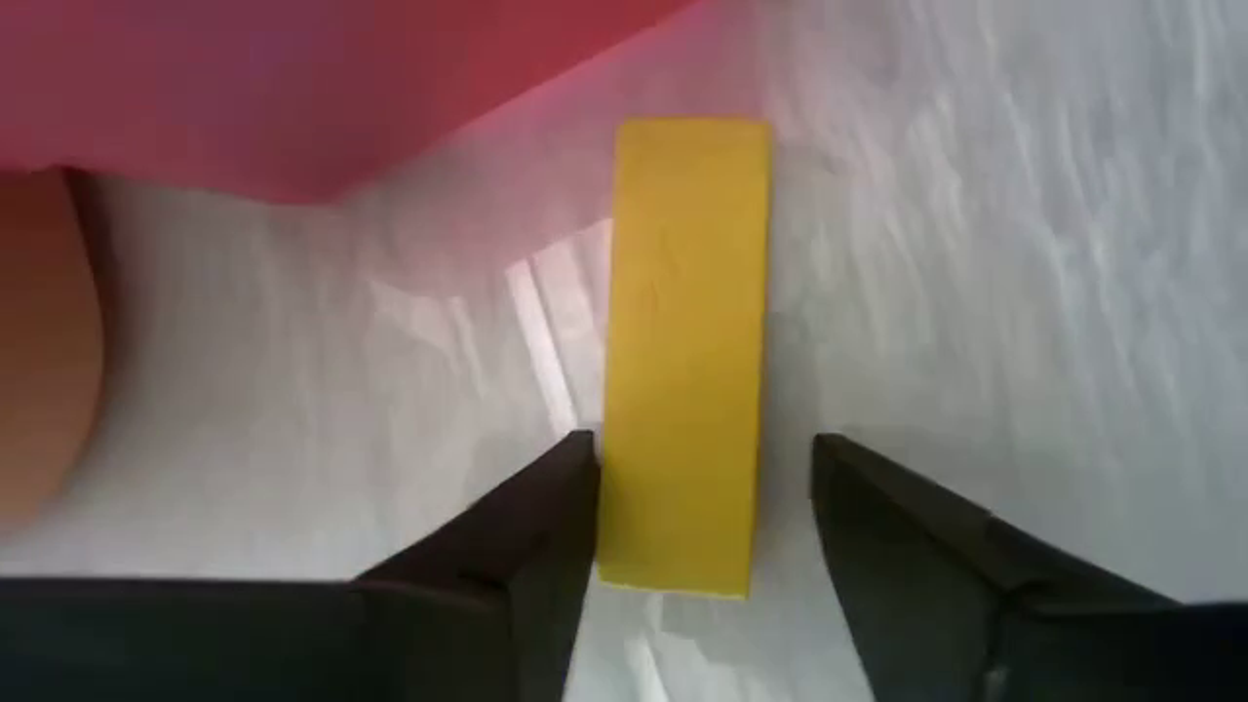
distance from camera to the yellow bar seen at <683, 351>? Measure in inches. Close to 4.0 inches.
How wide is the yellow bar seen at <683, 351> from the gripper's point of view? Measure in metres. 0.025 metres
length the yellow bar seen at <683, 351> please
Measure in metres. That's around 0.077 metres.
